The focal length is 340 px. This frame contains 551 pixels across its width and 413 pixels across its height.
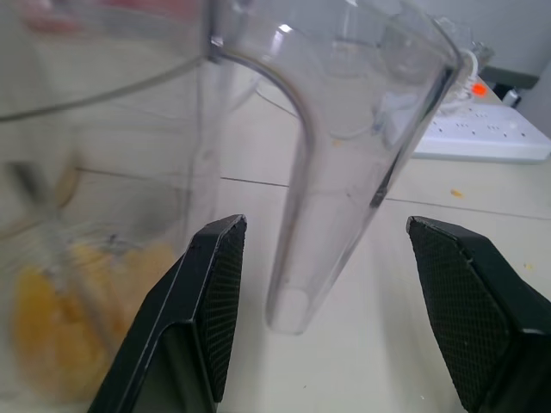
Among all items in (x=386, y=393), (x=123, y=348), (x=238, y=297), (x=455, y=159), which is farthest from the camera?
(x=455, y=159)

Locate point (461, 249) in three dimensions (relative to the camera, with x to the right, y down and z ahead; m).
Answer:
(0.040, 0.010, 0.071)

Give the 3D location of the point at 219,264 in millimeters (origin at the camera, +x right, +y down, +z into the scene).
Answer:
(-11, 12, 71)

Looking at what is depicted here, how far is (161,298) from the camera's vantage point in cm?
6.1

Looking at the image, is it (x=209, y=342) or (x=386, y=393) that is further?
(x=386, y=393)

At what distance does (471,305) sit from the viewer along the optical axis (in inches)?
2.62

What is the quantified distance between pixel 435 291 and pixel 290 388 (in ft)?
0.380

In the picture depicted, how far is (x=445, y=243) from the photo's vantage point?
3.05 inches

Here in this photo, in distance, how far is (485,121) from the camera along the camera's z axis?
1.356ft

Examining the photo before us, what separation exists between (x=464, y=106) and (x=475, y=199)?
17.0 cm

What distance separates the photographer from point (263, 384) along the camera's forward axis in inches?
6.63

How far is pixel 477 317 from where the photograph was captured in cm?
6.5

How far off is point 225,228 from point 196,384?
3.3cm

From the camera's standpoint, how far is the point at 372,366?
184mm

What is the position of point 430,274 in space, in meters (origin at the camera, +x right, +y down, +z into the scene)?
(0.040, 0.018, 0.086)

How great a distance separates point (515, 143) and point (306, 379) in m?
0.376

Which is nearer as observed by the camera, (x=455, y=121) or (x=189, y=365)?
(x=189, y=365)

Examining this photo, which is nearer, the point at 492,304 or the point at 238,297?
the point at 492,304

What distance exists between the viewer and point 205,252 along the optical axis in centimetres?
7.0

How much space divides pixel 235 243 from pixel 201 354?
31mm

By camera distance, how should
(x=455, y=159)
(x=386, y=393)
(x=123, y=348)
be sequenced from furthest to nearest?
(x=455, y=159) > (x=386, y=393) > (x=123, y=348)

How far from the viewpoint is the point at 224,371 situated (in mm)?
72
